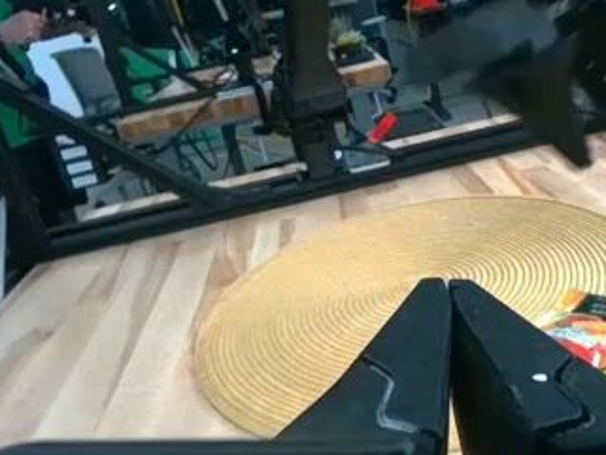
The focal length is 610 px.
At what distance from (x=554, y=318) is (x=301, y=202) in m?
0.420

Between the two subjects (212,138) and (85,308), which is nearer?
(85,308)

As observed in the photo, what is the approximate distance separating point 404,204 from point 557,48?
404mm

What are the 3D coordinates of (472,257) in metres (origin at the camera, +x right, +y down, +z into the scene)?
(0.147, 0.026, 0.513)

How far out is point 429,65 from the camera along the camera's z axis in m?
0.268

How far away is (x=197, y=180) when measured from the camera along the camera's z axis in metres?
0.789

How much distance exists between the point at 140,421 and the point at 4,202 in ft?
1.449

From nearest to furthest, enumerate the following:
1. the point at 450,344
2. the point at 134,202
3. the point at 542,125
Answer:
the point at 450,344 < the point at 542,125 < the point at 134,202

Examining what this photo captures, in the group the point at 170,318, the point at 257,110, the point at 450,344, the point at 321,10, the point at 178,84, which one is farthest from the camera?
the point at 178,84

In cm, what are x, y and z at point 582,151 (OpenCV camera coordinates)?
(14.7, -4.0, 30.2)

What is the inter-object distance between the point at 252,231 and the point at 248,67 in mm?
1200

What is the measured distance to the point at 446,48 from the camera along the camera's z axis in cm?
25.7

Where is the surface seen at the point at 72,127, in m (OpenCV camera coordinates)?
(-0.260, -0.117, 0.751)

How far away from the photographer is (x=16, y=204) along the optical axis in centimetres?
77.7

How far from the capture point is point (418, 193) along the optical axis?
69.8 centimetres

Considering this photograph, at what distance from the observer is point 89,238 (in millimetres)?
808

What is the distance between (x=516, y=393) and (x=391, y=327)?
23 millimetres

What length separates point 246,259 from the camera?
0.645 meters

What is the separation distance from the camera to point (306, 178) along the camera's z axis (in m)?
0.787

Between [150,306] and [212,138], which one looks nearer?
[150,306]

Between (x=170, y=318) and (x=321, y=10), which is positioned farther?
(x=321, y=10)

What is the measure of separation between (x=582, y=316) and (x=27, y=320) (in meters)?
0.523

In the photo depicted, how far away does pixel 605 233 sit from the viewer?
1.599 feet
